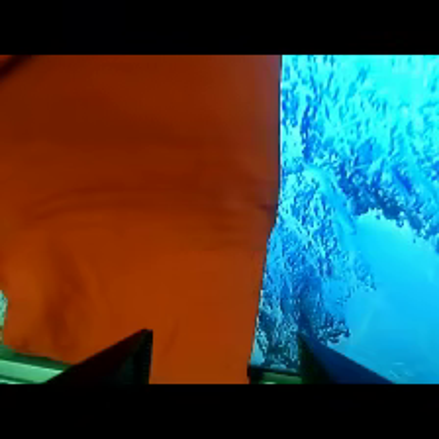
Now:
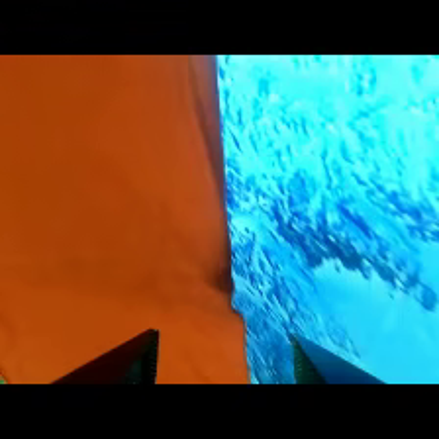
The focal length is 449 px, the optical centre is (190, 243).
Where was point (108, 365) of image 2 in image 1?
on the gripper
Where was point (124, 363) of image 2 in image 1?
on the gripper
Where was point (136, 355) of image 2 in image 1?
on the gripper
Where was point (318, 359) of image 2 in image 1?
on the gripper
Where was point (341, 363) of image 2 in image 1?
on the gripper
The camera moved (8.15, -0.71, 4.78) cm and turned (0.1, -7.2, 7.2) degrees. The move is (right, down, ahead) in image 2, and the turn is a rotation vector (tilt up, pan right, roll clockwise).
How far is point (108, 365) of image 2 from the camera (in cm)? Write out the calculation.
Match in image 1: it moves with the camera, so can't triangulate
Depth by eye ≈ 12.3 cm
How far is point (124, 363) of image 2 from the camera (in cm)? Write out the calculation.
Match in image 1: it moves with the camera, so can't triangulate
Depth by eye ≈ 12.6 cm
